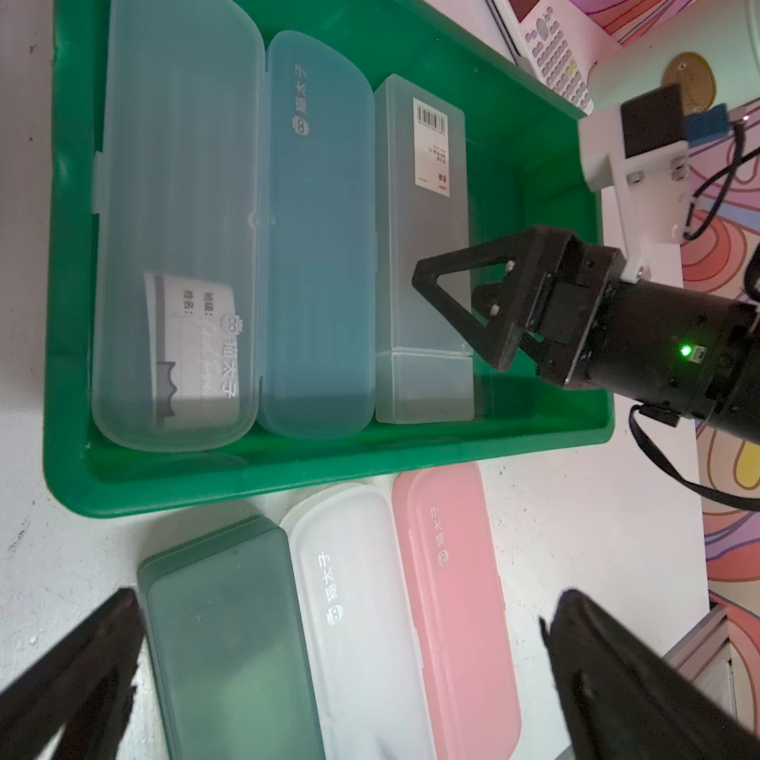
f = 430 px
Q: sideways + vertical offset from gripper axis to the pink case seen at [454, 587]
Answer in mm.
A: 75 millimetres to the right and 165 millimetres down.
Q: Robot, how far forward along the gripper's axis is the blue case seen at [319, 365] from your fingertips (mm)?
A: 156 millimetres.
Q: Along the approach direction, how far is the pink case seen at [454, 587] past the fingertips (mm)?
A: 135 millimetres.
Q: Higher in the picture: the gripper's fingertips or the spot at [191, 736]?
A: The gripper's fingertips.
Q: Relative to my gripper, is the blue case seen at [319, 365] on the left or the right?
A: Left.
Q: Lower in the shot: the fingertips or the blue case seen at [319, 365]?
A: The fingertips.
